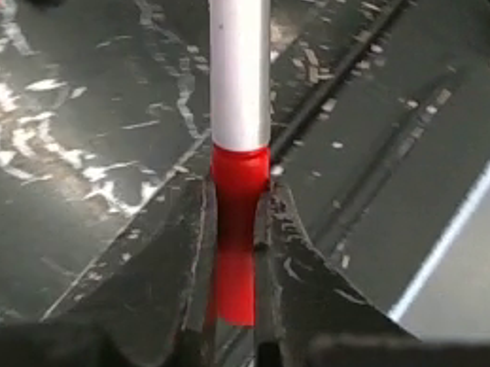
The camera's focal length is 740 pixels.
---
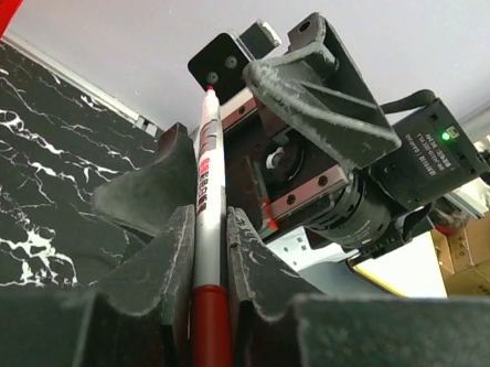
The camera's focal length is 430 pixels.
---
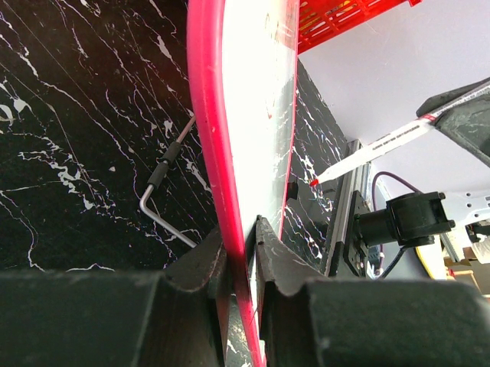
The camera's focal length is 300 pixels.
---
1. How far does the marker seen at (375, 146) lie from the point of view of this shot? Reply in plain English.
The depth of the marker seen at (375, 146) is 0.186 meters.
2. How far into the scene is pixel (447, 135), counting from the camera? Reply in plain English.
Pixel (447, 135) sits 0.181 meters from the camera.
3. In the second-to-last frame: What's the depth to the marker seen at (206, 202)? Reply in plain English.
The marker seen at (206, 202) is at a depth of 0.145 meters.
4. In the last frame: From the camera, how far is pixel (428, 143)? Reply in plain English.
The distance between the lens and pixel (428, 143) is 0.742 meters.
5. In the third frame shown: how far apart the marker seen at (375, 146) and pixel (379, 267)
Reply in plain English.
Taking depth into account, the marker seen at (375, 146) and pixel (379, 267) are 0.499 meters apart.
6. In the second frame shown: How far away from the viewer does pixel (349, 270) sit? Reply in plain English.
The distance between the lens and pixel (349, 270) is 0.773 meters.
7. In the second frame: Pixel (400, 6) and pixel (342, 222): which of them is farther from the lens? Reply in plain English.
Between pixel (400, 6) and pixel (342, 222), the object deeper in the scene is pixel (400, 6).
